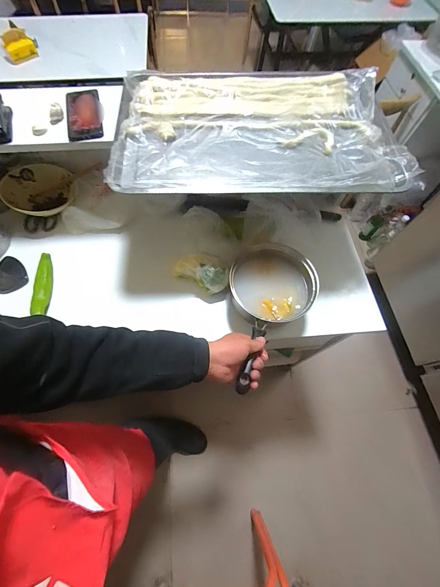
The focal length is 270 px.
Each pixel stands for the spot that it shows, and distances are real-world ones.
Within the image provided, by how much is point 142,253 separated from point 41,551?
2.028ft

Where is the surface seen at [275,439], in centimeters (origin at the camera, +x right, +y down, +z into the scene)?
(23.1, 62.1, 122.1)

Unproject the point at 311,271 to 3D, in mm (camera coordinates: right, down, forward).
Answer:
(196, -50, 609)

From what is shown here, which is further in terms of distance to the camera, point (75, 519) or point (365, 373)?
point (365, 373)

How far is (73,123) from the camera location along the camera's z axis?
55.8 centimetres

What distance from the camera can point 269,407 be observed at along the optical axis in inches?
50.21

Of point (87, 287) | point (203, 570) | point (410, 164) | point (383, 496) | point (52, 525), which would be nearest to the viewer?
point (52, 525)

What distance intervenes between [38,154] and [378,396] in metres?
1.53

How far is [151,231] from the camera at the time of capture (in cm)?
75.6

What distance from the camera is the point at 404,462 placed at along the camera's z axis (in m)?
1.22

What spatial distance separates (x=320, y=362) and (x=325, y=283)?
0.68 m

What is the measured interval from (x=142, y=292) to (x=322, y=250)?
49.6 cm

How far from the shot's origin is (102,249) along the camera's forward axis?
0.75m

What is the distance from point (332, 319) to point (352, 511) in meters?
1.00

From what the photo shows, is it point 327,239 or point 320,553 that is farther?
point 320,553

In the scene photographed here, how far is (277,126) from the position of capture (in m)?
0.58

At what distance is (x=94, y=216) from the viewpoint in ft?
2.37

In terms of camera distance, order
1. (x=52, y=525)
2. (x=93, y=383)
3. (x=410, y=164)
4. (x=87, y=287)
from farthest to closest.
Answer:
(x=87, y=287), (x=410, y=164), (x=93, y=383), (x=52, y=525)

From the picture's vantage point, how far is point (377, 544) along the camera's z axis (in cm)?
111.8

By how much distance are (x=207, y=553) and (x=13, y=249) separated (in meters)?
1.26

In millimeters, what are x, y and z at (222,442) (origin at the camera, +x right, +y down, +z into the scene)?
(6, 642, 1219)

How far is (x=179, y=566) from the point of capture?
1.04 metres

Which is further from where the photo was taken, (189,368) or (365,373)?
(365,373)
